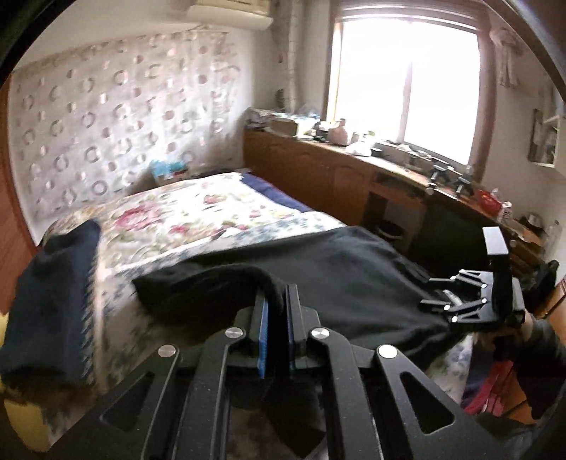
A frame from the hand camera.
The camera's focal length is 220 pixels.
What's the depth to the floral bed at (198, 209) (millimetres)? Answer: It's about 1067 millimetres away.
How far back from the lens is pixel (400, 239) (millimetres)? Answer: Its depth is about 1463 millimetres.
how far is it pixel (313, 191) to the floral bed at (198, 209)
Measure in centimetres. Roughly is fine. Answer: It's about 97 centimetres.
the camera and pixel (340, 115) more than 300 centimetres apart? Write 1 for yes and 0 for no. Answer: 0
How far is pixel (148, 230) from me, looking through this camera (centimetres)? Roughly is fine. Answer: It's 88 centimetres away.
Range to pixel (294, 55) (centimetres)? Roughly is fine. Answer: Maybe 159 centimetres.
